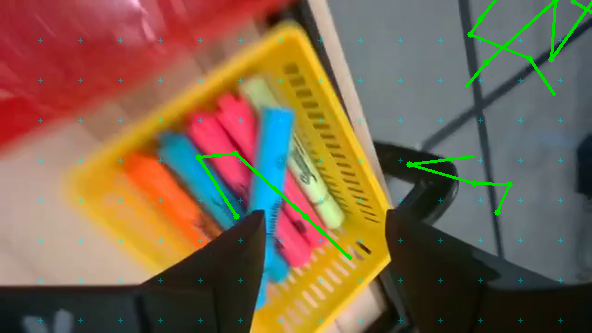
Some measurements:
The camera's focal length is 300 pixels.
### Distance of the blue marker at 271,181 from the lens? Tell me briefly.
Maybe 16.1 centimetres.

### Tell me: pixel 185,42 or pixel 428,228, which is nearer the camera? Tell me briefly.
Pixel 428,228, it seems.

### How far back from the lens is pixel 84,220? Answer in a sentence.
I'd estimate 15.8 centimetres.

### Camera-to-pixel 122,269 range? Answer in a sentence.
I'd say 17.2 centimetres.

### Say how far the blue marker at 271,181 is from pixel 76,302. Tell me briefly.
Straight line: 12.6 centimetres.

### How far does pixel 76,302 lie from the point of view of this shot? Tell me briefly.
Close to 3.6 centimetres.

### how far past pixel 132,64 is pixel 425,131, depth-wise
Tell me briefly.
Approximately 139.5 centimetres.

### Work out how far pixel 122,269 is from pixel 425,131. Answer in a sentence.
I'd say 154.3 centimetres.

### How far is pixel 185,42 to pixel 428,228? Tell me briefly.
~10.6 centimetres

